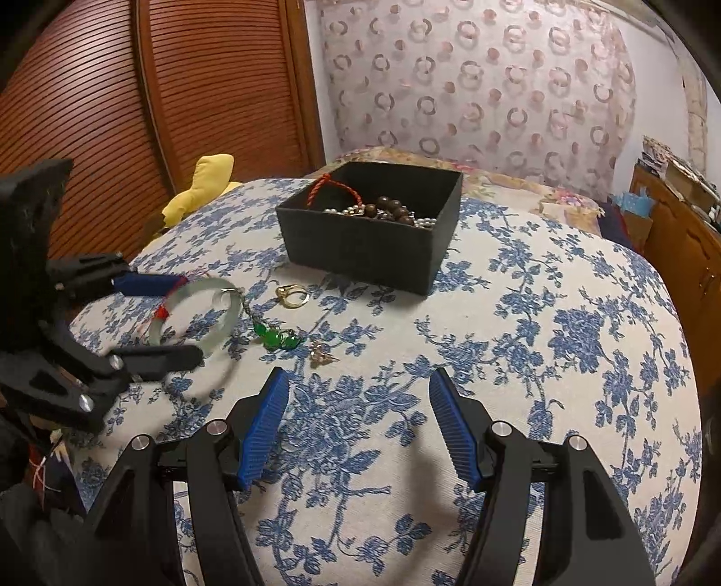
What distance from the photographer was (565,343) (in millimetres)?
154

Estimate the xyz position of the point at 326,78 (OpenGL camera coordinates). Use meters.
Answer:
(-0.258, 1.810, -1.676)

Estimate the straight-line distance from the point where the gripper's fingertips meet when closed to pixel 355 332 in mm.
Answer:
58

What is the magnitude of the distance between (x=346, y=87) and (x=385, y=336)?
2.283 m

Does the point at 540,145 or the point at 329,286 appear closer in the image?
the point at 329,286

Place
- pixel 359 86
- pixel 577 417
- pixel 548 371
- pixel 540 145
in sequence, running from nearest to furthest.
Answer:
pixel 577 417
pixel 548 371
pixel 540 145
pixel 359 86

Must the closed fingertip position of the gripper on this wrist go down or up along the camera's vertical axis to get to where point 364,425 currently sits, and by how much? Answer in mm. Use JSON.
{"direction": "down", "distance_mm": 28}

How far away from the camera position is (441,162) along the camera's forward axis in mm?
1231

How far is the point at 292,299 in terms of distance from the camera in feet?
0.702

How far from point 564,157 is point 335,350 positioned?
2.099m

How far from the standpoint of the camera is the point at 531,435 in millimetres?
118

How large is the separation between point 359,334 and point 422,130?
2068 mm

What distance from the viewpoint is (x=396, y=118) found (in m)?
1.732

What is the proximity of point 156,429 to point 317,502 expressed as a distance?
12.1 centimetres

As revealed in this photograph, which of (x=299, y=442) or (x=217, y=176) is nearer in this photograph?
(x=299, y=442)

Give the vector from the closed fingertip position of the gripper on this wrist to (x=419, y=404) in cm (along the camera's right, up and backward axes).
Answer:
(3.2, -1.8, -1.4)

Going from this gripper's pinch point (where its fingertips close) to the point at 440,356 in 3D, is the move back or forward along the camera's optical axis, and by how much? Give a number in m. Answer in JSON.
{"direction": "forward", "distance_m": 0.034}

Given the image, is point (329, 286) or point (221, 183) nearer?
point (329, 286)

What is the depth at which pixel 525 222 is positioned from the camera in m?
0.270

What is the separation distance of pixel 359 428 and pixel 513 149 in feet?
6.817

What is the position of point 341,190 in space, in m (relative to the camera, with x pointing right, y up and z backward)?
(-0.019, 0.123, -0.282)

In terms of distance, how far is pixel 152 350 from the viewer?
10.8 centimetres

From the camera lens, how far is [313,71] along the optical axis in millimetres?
1584

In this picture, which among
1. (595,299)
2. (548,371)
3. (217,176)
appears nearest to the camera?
(548,371)

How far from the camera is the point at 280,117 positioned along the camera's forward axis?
100.6 centimetres

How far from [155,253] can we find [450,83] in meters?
2.003

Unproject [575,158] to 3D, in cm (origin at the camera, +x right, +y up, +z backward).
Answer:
(147.9, 99.5, -126.7)
